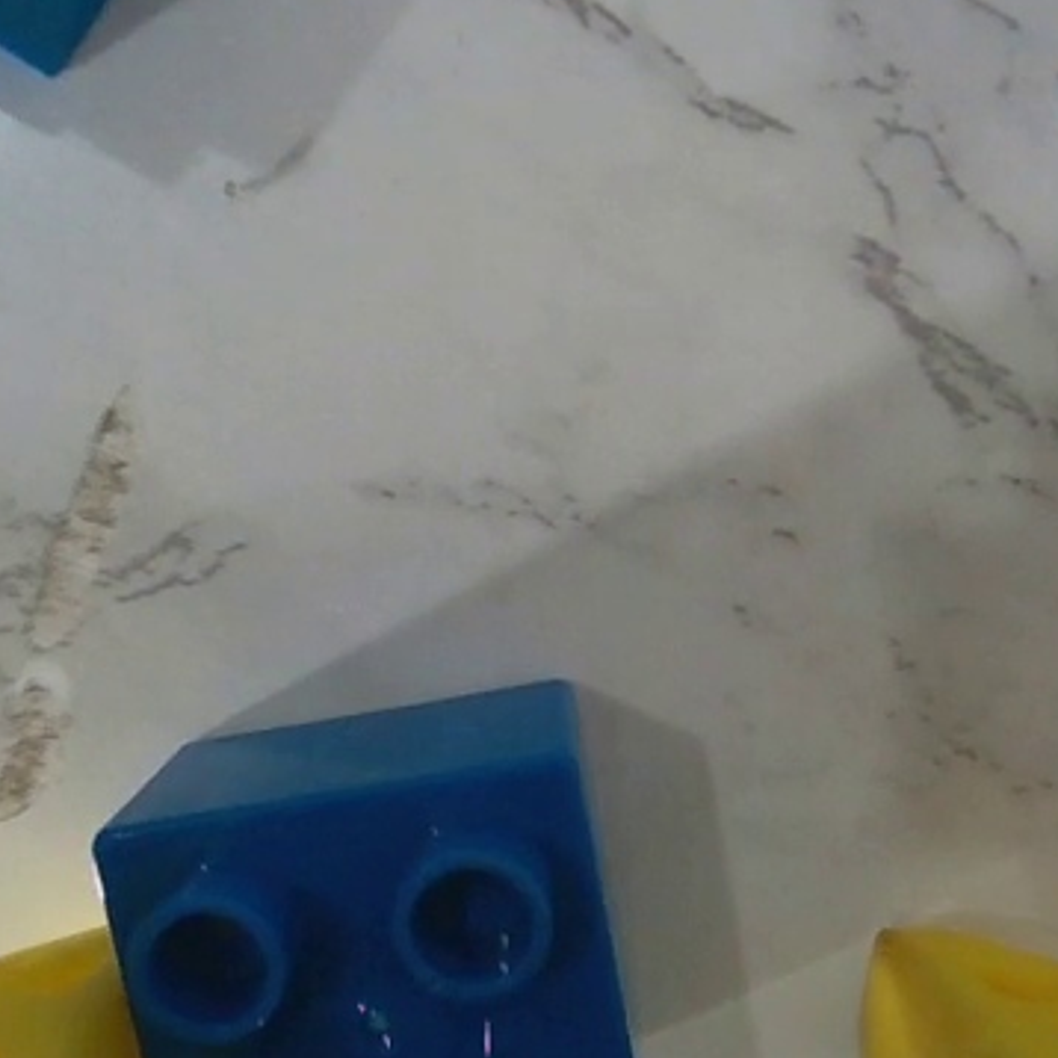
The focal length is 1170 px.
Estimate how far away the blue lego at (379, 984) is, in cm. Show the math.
True size ≈ 3.1 cm
Edges: (138, 1025), (613, 946)
Apparent size = √((613 - 138)² + (1025 - 946)²) = 482 px
Depth = focal length × true size / apparent size = 1170 × 3.1 / 482 = 7.5 cm
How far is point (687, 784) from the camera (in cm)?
9.1
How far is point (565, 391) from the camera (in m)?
0.087
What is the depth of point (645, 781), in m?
0.091
